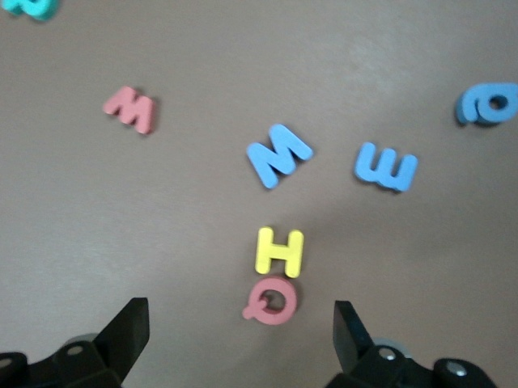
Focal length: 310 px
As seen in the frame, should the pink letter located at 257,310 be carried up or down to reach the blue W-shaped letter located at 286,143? up
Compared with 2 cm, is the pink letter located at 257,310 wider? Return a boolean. true
